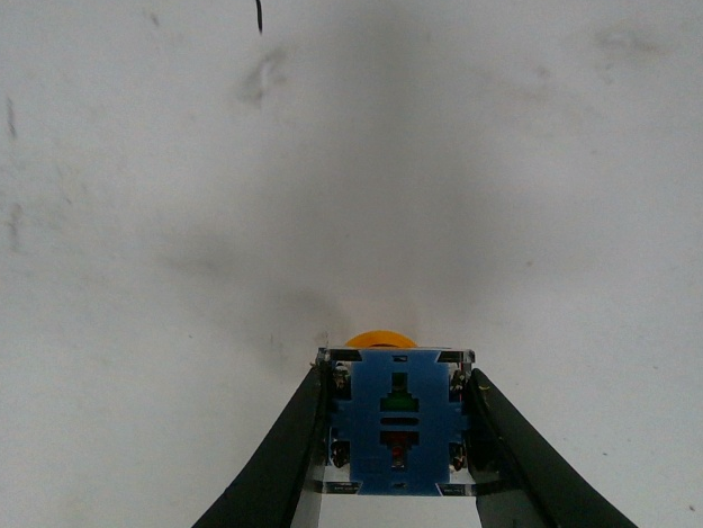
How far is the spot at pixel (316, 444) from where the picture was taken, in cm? approx. 7.8 centimetres
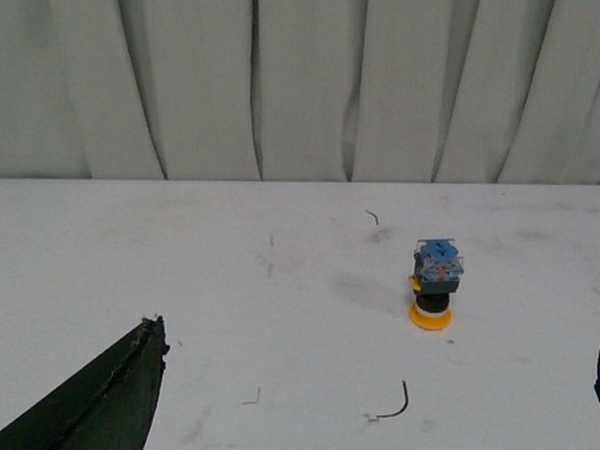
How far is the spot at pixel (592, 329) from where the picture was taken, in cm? approx. 46.3 centimetres
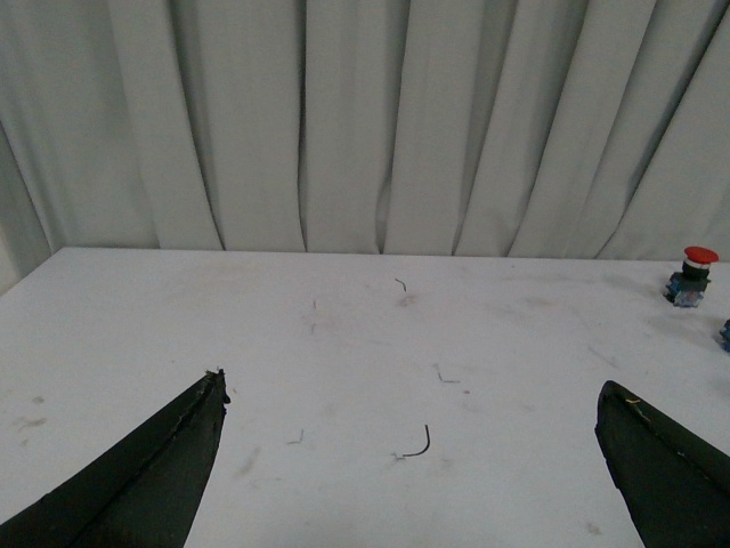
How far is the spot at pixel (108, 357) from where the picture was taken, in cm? approx. 48.2 centimetres
